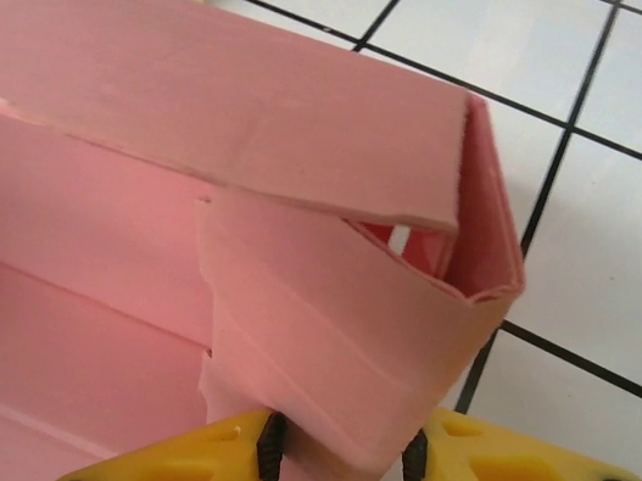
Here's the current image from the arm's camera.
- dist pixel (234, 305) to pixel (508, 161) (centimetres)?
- 15.0 centimetres
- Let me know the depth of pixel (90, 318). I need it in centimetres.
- 15.4 centimetres
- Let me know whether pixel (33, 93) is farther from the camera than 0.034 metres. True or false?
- True
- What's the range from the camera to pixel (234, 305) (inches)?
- 3.1 inches
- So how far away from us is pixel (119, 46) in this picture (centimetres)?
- 7.9 centimetres
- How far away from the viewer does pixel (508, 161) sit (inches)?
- 7.6 inches
